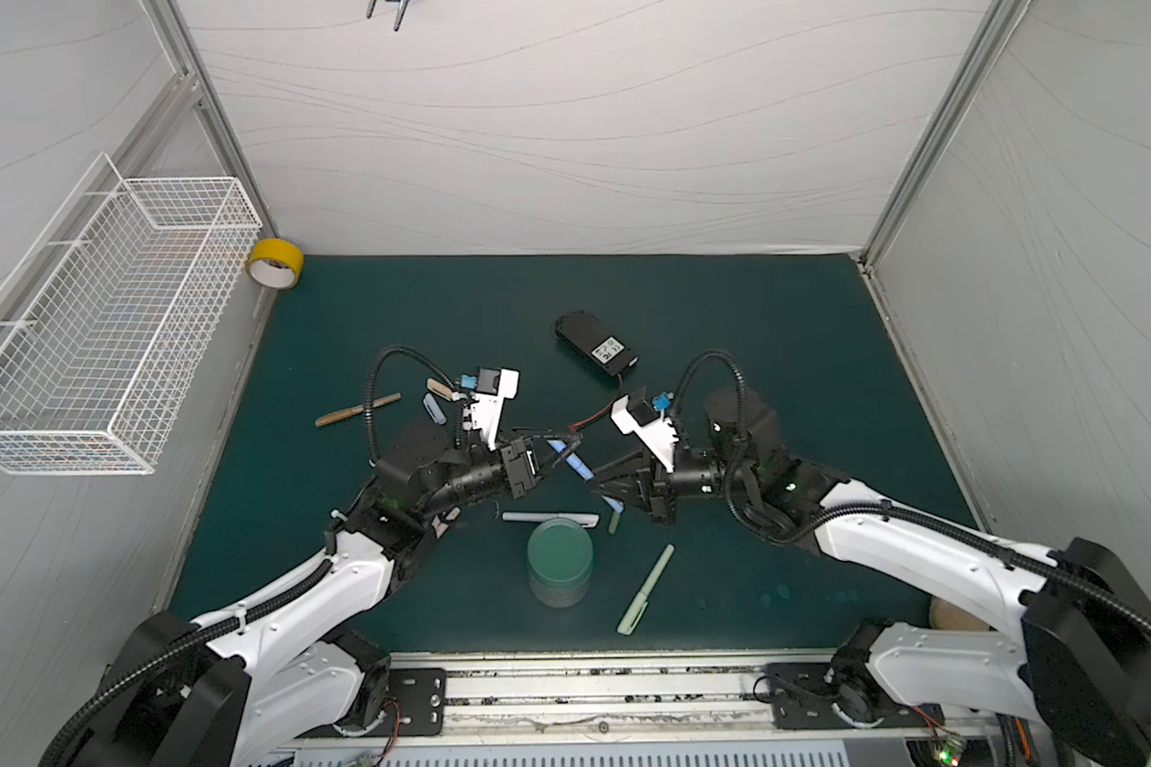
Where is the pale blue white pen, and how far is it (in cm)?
(589, 520), 89.1 cm
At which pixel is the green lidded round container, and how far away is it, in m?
(560, 552), 0.765 m
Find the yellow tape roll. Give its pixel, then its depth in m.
(271, 266), 1.229 m
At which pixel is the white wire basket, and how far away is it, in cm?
(83, 353), 69.6 cm
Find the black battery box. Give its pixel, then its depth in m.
(581, 331), 1.104 m
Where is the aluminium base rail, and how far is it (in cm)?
(706, 693), 77.1 cm
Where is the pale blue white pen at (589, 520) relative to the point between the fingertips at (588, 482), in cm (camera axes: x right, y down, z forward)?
0.9, 9.2, 14.0
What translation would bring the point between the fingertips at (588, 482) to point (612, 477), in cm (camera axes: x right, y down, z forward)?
2.6, -1.4, -3.0
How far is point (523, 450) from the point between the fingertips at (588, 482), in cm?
10.8
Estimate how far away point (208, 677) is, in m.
0.418
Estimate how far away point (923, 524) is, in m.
0.533
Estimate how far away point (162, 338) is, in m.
0.616
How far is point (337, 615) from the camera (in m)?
0.549
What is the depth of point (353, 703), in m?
0.640
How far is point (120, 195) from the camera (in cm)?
77.0
